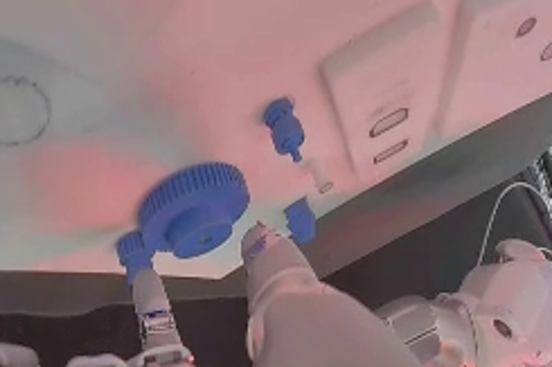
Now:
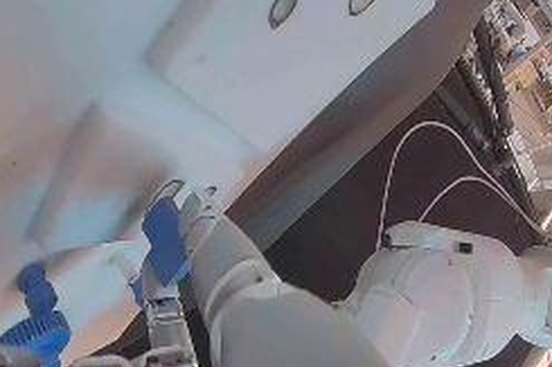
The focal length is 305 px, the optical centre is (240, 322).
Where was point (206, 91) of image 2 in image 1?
[471, 51]
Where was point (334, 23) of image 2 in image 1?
[531, 59]
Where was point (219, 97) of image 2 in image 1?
[469, 64]
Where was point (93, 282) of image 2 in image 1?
[281, 176]
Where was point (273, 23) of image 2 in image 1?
[517, 34]
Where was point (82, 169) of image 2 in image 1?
[401, 39]
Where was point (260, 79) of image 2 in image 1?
[485, 70]
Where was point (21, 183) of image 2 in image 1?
[371, 7]
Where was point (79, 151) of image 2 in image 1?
[407, 24]
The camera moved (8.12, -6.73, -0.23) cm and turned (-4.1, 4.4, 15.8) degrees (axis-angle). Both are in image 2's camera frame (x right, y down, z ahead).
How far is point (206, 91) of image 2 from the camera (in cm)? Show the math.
Same point in image 1: (471, 51)
Lens distortion: too large to triangulate
Estimated depth ≈ 9.8 cm
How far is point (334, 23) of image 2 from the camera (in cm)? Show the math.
Same point in image 1: (531, 59)
Lens distortion: too large to triangulate
Estimated depth ≈ 10.8 cm
